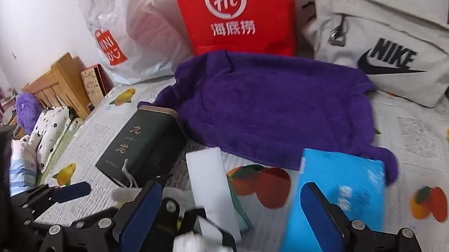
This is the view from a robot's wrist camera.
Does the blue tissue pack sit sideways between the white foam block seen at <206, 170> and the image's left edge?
no
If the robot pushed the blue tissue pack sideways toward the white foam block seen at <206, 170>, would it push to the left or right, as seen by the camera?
left
